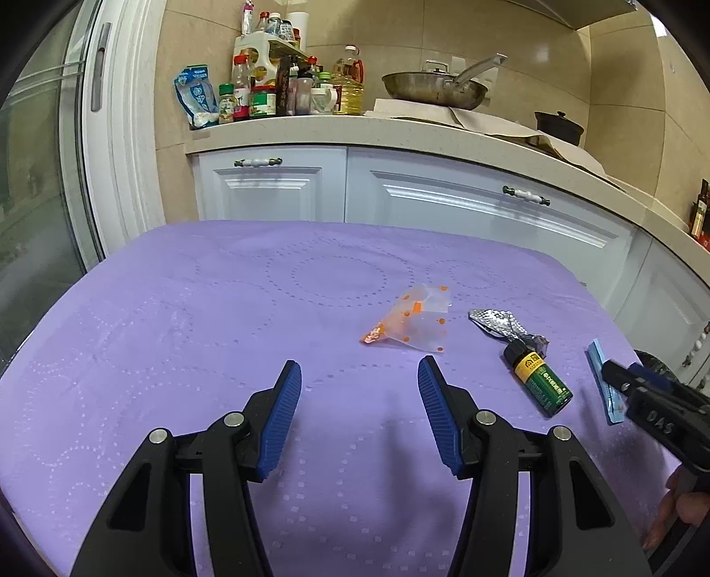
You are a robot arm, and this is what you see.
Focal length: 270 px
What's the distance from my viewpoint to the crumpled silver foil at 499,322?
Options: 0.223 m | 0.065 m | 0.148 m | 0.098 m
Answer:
0.223 m
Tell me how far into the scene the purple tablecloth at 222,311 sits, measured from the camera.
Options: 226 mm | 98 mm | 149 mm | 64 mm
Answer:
226 mm
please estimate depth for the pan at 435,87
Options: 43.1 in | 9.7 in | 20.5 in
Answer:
20.5 in
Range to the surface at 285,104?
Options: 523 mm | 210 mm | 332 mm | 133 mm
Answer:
523 mm
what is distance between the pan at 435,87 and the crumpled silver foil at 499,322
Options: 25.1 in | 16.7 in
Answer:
25.1 in
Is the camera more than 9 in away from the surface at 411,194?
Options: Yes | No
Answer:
Yes
